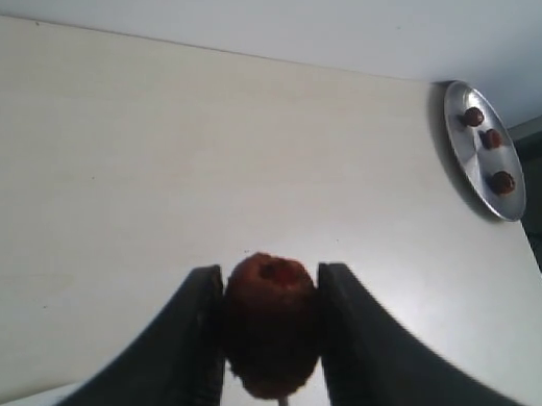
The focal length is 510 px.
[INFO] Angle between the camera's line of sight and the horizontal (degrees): 42 deg
